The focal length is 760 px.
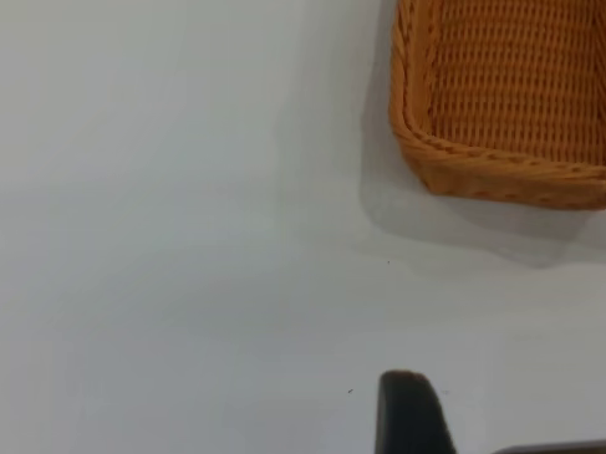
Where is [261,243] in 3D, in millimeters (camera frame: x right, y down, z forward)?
(-29, 11, 528)

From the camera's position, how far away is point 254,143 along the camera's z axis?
568 millimetres

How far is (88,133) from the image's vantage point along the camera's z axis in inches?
22.46

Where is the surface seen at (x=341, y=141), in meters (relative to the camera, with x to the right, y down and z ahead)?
(0.029, -0.064, 0.570)

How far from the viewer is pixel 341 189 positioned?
54.9 cm

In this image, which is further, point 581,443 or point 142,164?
point 142,164

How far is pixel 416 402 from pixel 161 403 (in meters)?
0.38

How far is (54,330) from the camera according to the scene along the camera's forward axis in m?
0.49

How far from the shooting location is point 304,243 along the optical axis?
528mm

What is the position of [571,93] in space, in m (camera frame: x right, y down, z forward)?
(0.196, -0.097, 0.574)

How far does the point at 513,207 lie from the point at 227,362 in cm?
22.6

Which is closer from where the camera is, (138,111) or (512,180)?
(512,180)

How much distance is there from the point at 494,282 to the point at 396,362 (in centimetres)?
8.8

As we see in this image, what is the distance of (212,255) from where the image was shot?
0.52 metres

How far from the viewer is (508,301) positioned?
1.656 feet

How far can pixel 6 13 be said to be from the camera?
627 millimetres

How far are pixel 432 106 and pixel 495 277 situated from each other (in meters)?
0.14

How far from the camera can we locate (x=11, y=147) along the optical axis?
563mm

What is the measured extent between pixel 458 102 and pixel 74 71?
0.973 feet

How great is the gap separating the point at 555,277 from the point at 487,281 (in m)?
0.04
